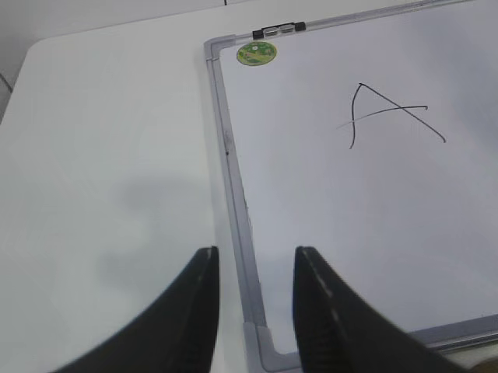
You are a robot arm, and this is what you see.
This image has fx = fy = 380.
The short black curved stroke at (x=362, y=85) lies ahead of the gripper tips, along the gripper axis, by 42 cm.
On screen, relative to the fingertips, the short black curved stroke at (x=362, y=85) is higher.
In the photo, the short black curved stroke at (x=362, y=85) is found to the right of the gripper.
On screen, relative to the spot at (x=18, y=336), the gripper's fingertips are higher.
